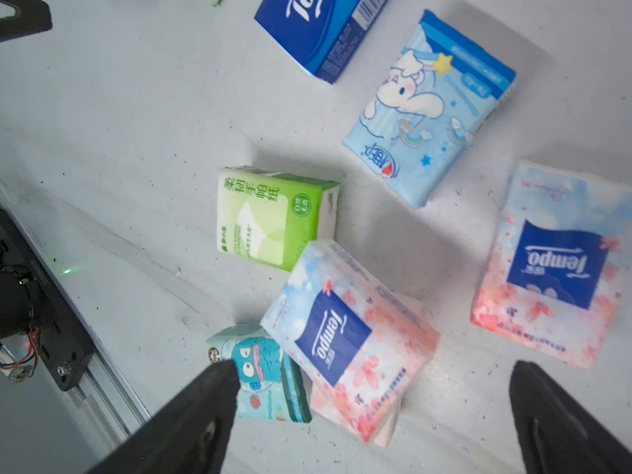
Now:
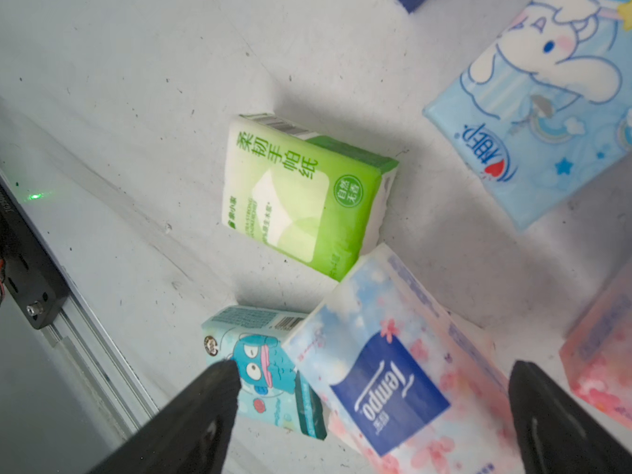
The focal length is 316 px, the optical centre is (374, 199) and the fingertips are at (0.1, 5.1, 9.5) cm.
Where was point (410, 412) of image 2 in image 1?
[347, 344]
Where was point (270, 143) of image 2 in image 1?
[246, 182]
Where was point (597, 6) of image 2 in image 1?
[422, 64]
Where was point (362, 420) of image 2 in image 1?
[318, 361]
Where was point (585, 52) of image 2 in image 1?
[421, 90]
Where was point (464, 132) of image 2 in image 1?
[366, 150]
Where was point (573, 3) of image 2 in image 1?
[410, 65]
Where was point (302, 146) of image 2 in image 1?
[268, 180]
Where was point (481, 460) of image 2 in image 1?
[396, 367]
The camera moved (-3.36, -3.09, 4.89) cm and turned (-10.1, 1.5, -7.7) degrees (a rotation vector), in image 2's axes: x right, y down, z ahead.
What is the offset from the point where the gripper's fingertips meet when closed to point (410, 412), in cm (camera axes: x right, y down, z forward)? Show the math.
Match in image 1: (347, 344)
Lens distortion: small
Without the rotation = (347, 344) rotated by (10.1, -1.5, 7.7) degrees = (326, 276)
Disparity in y = 276 − 412 = -136 px
Pixels from centre = 276 − 199 = 77 px
Depth = (focal length × move down − pixels from centre × move ahead) / disparity = (316 × (-3.09) − 77 × 4.89) / (-136) = (-976.44 − 376.53) / (-136) = -1352.97 / (-136) = 9.9 cm
Right of the camera ≈ 1.1 cm
Down from the camera ≈ 6.3 cm
From the fingertips = (right, down, depth) − fingertips = (1.1, 6.3, 9.9) − (0.1, 5.1, 9.5) = (1.0, 1.2, 0.4) cm
Would the fingertips close on that exact spot? maybe
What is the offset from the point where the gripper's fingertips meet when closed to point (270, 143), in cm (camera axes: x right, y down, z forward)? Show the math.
Match in image 1: (246, 182)
Lens distortion: small
Without the rotation = (246, 182) rotated by (10.1, -1.5, 7.7) degrees = (240, 106)
Disparity in y = 106 − 143 = -37 px
Pixels from centre = 106 − 199 = -93 px
Depth = (focal length × move down − pixels from centre × move ahead) / disparity = (316 × (-3.09) − (-93) × 4.89) / (-37) = (-976.44 − (-454.77)) / (-37) = -521.67 / (-37) = 14.1 cm
Right of the camera = (x − centre x) × depth / focal length = (270 − 374) × 14.1 / 316 = -4.6 cm
Down from the camera = (y − centre y) × depth / focal length = (143 − 199) × 14.1 / 316 = -2.5 cm
From the fingertips = (right, down, depth) − fingertips = (-4.6, -2.5, 14.1) − (0.1, 5.1, 9.5) = (-4.7, -7.6, 4.6) cm
Would the fingertips close on that exact spot? no
